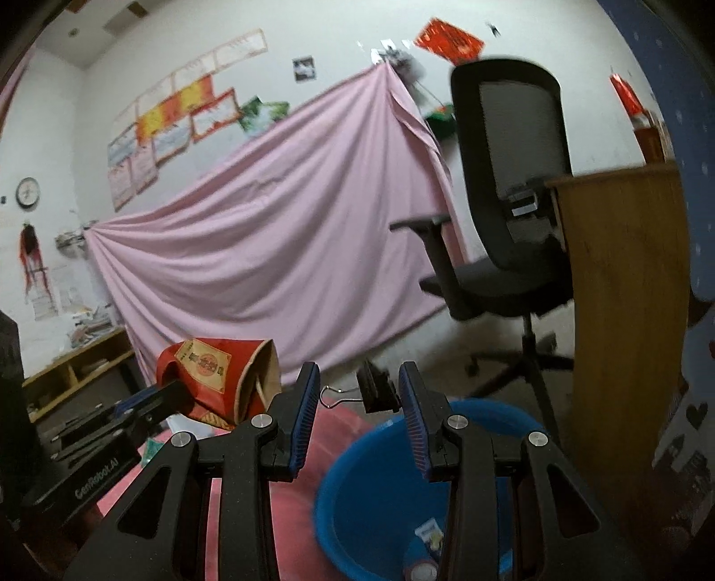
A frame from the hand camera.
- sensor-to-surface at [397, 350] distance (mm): 1208
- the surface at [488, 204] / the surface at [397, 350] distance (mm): 850
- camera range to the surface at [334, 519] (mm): 224
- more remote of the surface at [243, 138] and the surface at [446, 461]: surface at [243, 138]
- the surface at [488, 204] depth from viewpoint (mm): 467
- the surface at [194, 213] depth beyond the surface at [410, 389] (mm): 916
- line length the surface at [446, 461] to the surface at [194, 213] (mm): 1265
